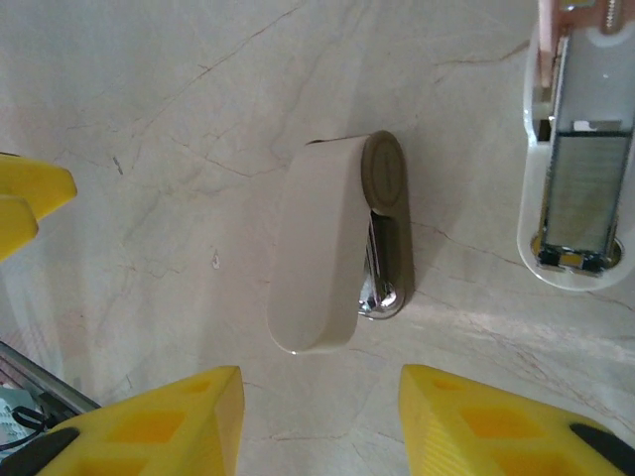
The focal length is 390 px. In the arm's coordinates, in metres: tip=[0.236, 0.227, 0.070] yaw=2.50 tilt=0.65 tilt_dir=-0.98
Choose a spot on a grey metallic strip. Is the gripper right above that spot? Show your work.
Grey metallic strip: at (582, 193)
Spot straight below the gripper: (414, 303)
Offset right in the image ≈ 0.044 m
Offset up in the image ≈ 0.044 m
Image right, in the arm's axes = (cos(yaw), sin(yaw)) = (cos(2.50), sin(2.50)) = (-0.801, 0.598)
Image up, in the arm's axes = (-sin(yaw), cos(yaw)) = (-0.598, -0.801)
Move = offset right * image right + offset up * image up = 0.044 * (-0.801, 0.598) + 0.044 * (-0.598, -0.801) = (-0.062, -0.009) m
New position = tip + move = (0.236, 0.227) + (-0.062, -0.009) = (0.174, 0.218) m
Length of the move = sqrt((-0.062)^2 + (-0.009)^2) = 0.063 m
Lined up (within 0.02 m)? 0.063 >= 0.02, so no
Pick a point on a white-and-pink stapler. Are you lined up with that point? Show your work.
White-and-pink stapler: at (580, 149)
Spot straight below the gripper: (414, 303)
Offset right in the image ≈ 0.043 m
Offset up in the image ≈ 0.055 m
Image right, in the arm's axes = (cos(yaw), sin(yaw)) = (cos(2.50), sin(2.50)) = (-0.801, 0.598)
Image up, in the arm's axes = (-sin(yaw), cos(yaw)) = (-0.598, -0.801)
Move = offset right * image right + offset up * image up = 0.043 * (-0.801, 0.598) + 0.055 * (-0.598, -0.801) = (-0.067, -0.018) m
New position = tip + move = (0.236, 0.227) + (-0.067, -0.018) = (0.169, 0.209) m
Length of the move = sqrt((-0.067)^2 + (-0.018)^2) = 0.069 m
Lined up (within 0.02 m)? 0.069 >= 0.02, so no
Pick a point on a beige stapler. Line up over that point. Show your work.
Beige stapler: at (332, 260)
Spot straight below the gripper: (414, 303)
Offset right in the image ≈ -0.011 m
Offset up in the image ≈ 0.024 m
Image right, in the arm's axes = (cos(yaw), sin(yaw)) = (cos(2.50), sin(2.50)) = (-0.801, 0.598)
Image up, in the arm's axes = (-sin(yaw), cos(yaw)) = (-0.598, -0.801)
Move = offset right * image right + offset up * image up = -0.011 * (-0.801, 0.598) + 0.024 * (-0.598, -0.801) = (-0.006, -0.026) m
New position = tip + move = (0.236, 0.227) + (-0.006, -0.026) = (0.230, 0.201) m
Length of the move = sqrt((-0.006)^2 + (-0.026)^2) = 0.027 m
Lined up before the move (within 0.02 m)? 0.027 >= 0.02, so no
